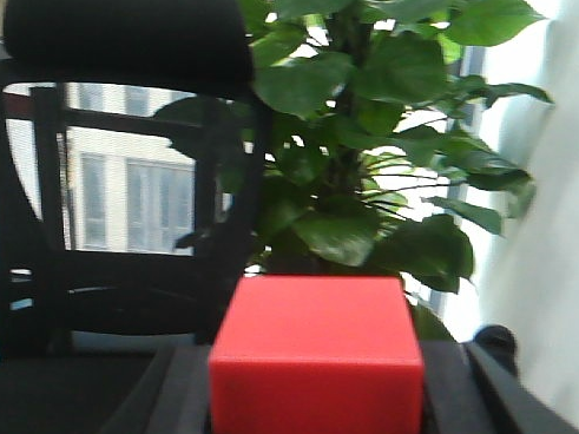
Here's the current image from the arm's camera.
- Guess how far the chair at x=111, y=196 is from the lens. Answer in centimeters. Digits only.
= 104.5
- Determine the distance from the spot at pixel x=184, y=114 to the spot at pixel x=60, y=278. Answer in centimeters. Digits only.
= 35.4
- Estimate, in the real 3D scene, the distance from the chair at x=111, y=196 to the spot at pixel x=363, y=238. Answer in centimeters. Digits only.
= 45.8
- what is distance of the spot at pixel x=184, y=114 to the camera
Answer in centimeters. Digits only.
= 102.2
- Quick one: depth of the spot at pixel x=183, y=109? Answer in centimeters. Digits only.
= 102.0
